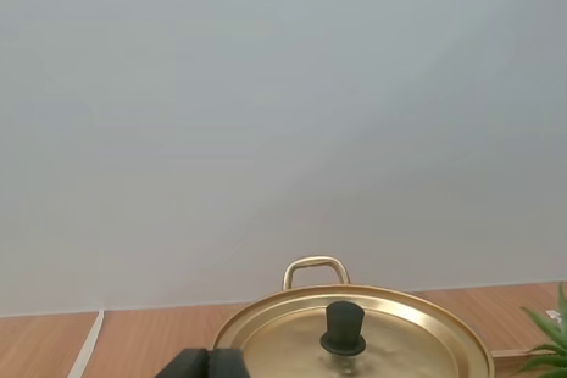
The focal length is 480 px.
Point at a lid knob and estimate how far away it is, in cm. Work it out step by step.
Position in the image: (342, 339)
Edges: (343, 301), (343, 355)
Size in the image = 355 - 301 = 54 px
True size ≈ 3.2 cm
Depth = focal length * true size / size in the image = 480 * 3.2 / 54 = 28.4 cm
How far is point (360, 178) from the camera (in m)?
0.463
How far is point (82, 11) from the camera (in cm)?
39.3
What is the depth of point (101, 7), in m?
0.393
